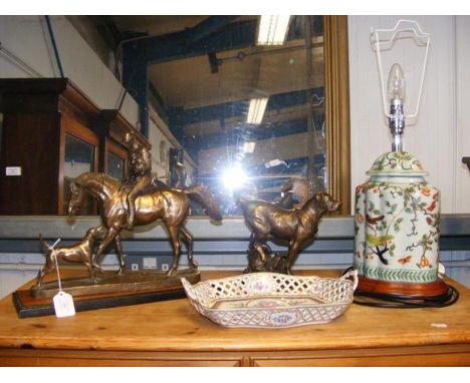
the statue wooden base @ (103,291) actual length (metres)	0.35
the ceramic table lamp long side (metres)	0.52
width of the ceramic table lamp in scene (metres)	0.16
